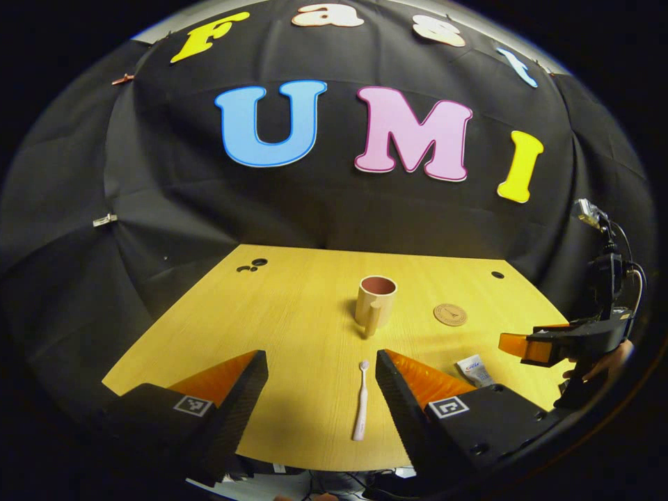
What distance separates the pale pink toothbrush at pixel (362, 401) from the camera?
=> 262 mm
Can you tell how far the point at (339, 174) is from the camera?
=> 621 mm
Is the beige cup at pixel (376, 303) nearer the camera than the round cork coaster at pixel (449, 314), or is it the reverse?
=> The beige cup
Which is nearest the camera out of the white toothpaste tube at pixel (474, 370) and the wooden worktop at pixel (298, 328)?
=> The white toothpaste tube
